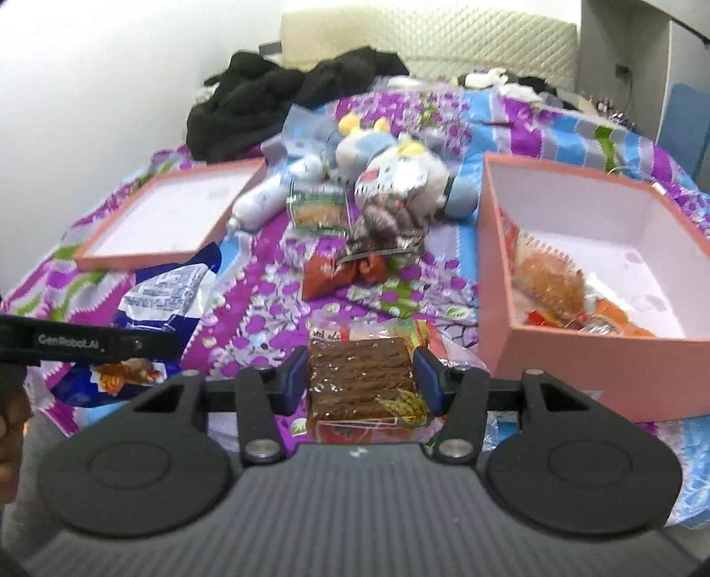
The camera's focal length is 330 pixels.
Question: Between the spot at pixel (105, 267) and the spot at pixel (583, 365), which is nearer the lens?
Answer: spot at pixel (583, 365)

Question: In terms of distance to the camera, which is greater: the spot at pixel (552, 147) or the spot at pixel (531, 436)?
Answer: spot at pixel (552, 147)

Question: Work out how far the spot at pixel (617, 222) is from the spot at pixel (506, 204). [centimetres] Number only.
Answer: 20.3

Question: Taking the spot at pixel (160, 395) as the reference, how far behind it is the spot at pixel (617, 222) in depth? [centimetres] Number only.
Answer: 33.6

Question: How much is the distance from the spot at pixel (531, 436) to the spot at pixel (552, 147)? [centimetres] Number only.
Answer: 77.3

Question: Quick one: depth of the spot at pixel (506, 204)? [centimetres] Number only.
Answer: 45.9

